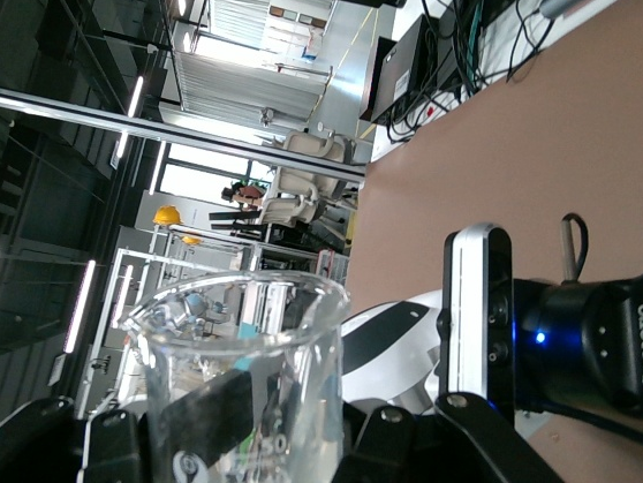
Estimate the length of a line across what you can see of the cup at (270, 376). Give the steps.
Real span ≈ 4.5 cm
Edge pixels: (146, 376), (340, 376)
Apparent span = 340 − 146 = 194 px
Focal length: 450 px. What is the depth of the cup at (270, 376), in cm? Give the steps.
Depth = focal length × real span ÷ apparent span = 450 × 4.5 ÷ 194 = 10.4 cm
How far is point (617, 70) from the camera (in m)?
0.458
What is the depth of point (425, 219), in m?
0.829
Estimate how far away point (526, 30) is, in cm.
63.9
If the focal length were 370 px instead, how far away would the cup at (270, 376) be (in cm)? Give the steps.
Depth = focal length × real span ÷ apparent span = 370 × 4.5 ÷ 194 = 8.6 cm
